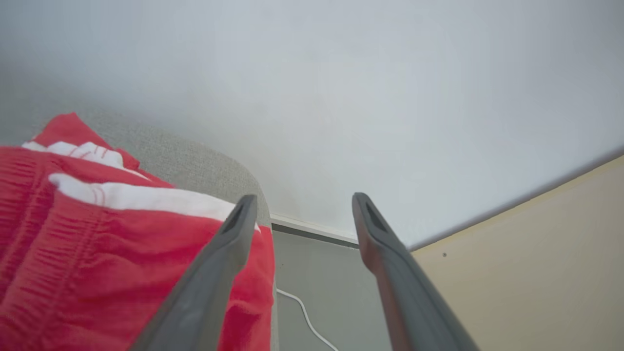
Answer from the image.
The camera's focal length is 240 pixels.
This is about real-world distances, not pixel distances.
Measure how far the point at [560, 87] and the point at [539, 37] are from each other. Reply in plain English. approx 0.150 metres
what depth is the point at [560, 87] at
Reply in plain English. The camera is 0.407 metres from the point at [560, 87].
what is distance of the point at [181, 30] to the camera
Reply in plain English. Roughly 0.266 metres.
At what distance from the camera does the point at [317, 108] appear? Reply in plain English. Approximately 0.357 metres.
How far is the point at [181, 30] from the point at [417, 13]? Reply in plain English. Roughly 0.279 metres.
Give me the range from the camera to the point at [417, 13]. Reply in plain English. The camera is 0.279 metres from the point at [417, 13].
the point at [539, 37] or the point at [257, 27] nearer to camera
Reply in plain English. Looks like the point at [257, 27].
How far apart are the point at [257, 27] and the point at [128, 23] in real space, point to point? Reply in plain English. Around 0.142 metres, point to point.
